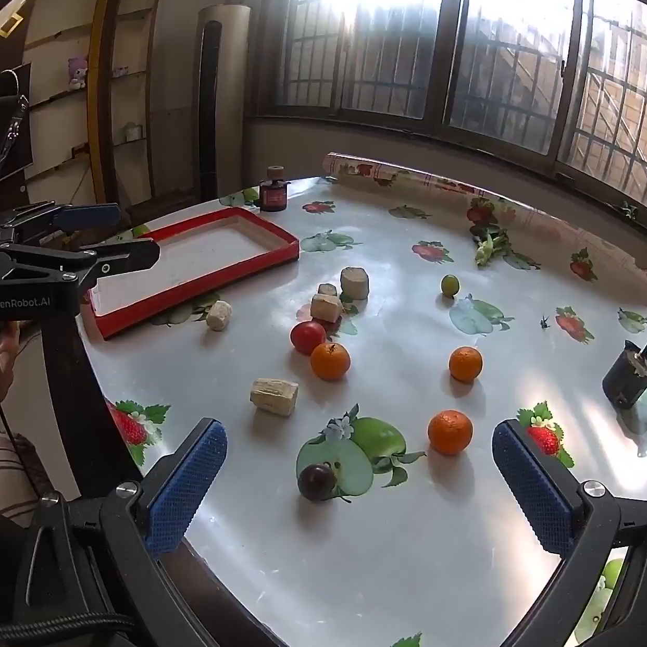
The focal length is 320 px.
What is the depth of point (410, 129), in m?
1.440
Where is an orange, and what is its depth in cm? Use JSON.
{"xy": [450, 431], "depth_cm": 23.2}
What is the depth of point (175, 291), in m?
0.327
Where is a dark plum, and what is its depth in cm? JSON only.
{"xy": [317, 482], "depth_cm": 19.6}
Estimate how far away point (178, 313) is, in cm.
33.9
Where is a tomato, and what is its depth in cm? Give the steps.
Pixel: (307, 337)
Edges: (294, 347), (321, 324)
Span in the image = sqrt((321 - 294)**2 + (347 - 324)**2) = 35 px
Physical span ~ 3.4 cm
Depth = focal length * physical span / span in the image = 320 * 3.4 / 35 = 31.1 cm
